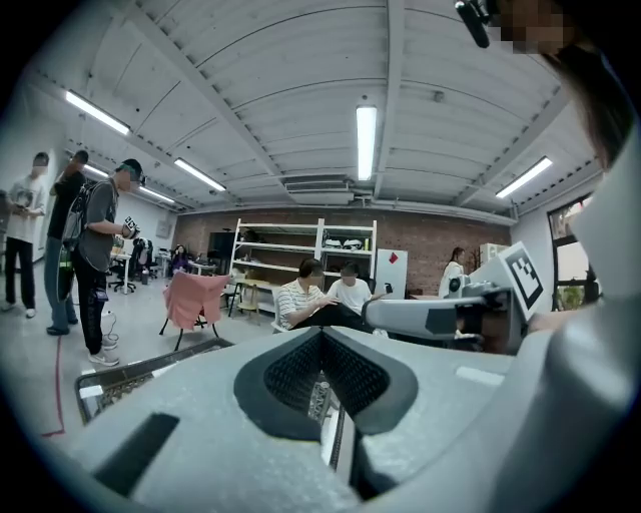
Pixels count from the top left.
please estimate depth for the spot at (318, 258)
2.82 metres
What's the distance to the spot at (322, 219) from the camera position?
2.92 metres
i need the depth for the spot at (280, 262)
3.69 metres
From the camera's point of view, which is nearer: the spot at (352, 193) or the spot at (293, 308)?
The spot at (293, 308)
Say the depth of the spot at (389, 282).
2.51 metres
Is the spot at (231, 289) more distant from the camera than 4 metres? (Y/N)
N
